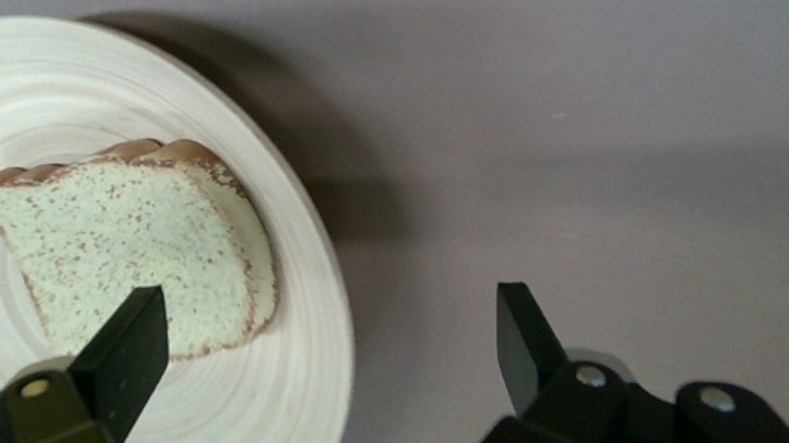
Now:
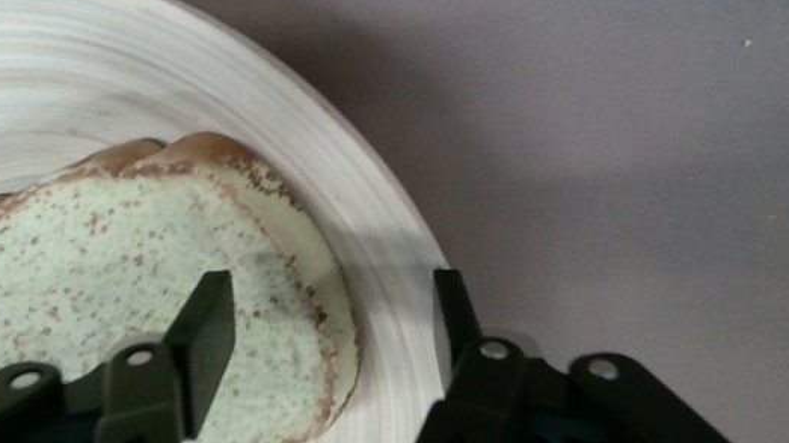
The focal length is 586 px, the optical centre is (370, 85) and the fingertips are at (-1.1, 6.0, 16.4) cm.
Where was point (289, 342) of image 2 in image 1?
[228, 281]
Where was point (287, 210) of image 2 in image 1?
[233, 196]
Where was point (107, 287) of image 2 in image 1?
[118, 233]
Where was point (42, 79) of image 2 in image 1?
[85, 93]
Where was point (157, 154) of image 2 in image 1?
[155, 152]
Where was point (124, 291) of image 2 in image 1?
[128, 237]
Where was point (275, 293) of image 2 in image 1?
[221, 248]
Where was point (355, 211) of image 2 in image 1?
[275, 201]
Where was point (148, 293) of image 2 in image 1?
[143, 240]
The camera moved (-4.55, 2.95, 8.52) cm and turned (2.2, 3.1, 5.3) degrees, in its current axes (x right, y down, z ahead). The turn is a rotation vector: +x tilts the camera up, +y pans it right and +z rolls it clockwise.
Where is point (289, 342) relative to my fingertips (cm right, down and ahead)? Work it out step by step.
In image 1: (228, 281)
Lens distortion: small
Corrected for the turn = (228, 281) rotated by (-2.2, -3.1, -5.3) degrees = (212, 323)
Parallax in x = 212 - 289 = -77 px
Pixels from centre = 212 - 370 = -158 px
Depth = (focal length * move right - pixels from centre * move ahead) / parallax = (586 * (-4.55) - (-158) * 8.52) / (-77) = (-2666.3 - (-1346.16)) / (-77) = -1320.14 / (-77) = 17.1 cm
Right of the camera = (x - centre x) * depth / focal length = (289 - 370) * 17.1 / 586 = -2.4 cm
Down from the camera = (y - centre y) * depth / focal length = (342 - 85) * 17.1 / 586 = 7.5 cm
Offset = (right, down, depth) - fingertips = (-2.4, 7.5, 17.1) - (-1.1, 6.0, 16.4) = (-1.3, 1.5, 0.7) cm
If I closed now, would that point be between the fingertips? maybe
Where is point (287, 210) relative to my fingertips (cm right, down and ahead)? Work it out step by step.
In image 1: (233, 196)
Lens distortion: small
Corrected for the turn = (233, 196) rotated by (-2.2, -3.1, -5.3) degrees = (210, 235)
Parallax in x = 210 - 287 = -77 px
Pixels from centre = 210 - 370 = -160 px
Depth = (focal length * move right - pixels from centre * move ahead) / parallax = (586 * (-4.55) - (-160) * 8.52) / (-77) = (-2666.3 - (-1363.2)) / (-77) = -1303.1 / (-77) = 16.9 cm
Right of the camera = (x - centre x) * depth / focal length = (287 - 370) * 16.9 / 586 = -2.4 cm
Down from the camera = (y - centre y) * depth / focal length = (210 - 85) * 16.9 / 586 = 3.6 cm
Offset = (right, down, depth) - fingertips = (-2.4, 3.6, 16.9) - (-1.1, 6.0, 16.4) = (-1.3, -2.4, 0.5) cm
If I closed now, would that point be between the fingertips? no
